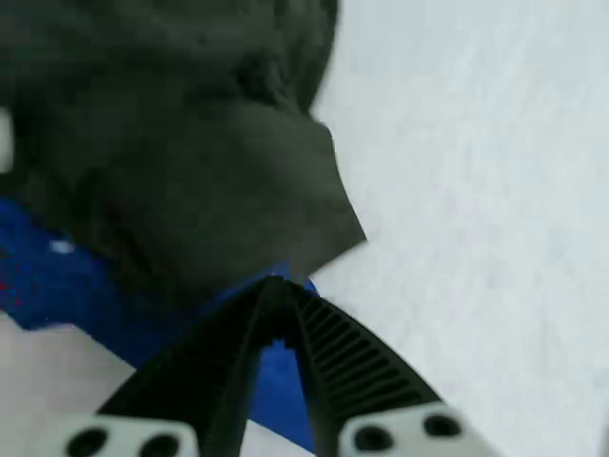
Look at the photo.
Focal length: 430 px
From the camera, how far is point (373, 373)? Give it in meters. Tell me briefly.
Looks like 0.089 meters.
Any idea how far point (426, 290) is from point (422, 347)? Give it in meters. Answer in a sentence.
I get 0.026 meters.
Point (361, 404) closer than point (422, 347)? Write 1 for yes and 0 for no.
1
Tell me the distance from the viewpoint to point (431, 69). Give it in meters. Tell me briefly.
Depth: 0.202 meters.
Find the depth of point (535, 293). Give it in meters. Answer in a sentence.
The depth is 0.194 meters.
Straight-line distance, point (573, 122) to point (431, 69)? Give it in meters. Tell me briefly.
Roughly 0.068 meters in a straight line.
